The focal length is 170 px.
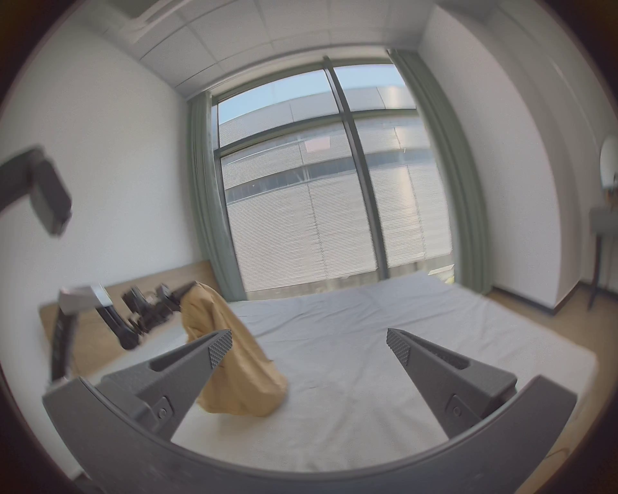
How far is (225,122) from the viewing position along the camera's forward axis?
5.444 ft

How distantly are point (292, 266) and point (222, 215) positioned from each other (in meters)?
0.859

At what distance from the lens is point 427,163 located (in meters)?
1.272

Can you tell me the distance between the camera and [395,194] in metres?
1.357

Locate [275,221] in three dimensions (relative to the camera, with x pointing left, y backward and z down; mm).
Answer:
(327, -1616, -244)

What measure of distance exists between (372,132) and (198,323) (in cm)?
187.3

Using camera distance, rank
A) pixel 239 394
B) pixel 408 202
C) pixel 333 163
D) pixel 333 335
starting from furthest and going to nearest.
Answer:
1. pixel 333 163
2. pixel 408 202
3. pixel 333 335
4. pixel 239 394

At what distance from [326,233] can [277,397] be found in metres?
1.324

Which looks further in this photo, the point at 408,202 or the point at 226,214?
the point at 226,214

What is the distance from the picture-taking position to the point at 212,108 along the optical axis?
159.7 centimetres

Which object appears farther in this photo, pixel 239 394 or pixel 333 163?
pixel 333 163

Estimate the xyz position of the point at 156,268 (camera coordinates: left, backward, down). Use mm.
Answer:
(1167, -1002, 168)

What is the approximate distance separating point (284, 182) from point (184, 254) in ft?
3.865

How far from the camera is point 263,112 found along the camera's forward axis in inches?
62.40

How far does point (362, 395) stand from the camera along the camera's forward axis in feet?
1.253

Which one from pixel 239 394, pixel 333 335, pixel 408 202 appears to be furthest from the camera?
pixel 408 202

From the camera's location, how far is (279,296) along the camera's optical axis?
164.3 centimetres

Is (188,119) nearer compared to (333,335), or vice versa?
(333,335)

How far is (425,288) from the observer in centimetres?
95.6

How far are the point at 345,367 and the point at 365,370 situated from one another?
3.07 inches

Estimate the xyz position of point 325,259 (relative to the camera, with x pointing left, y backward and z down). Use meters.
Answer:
(-0.164, -1.572, 0.124)

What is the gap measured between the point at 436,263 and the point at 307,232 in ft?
4.162

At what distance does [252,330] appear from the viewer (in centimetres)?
94.8
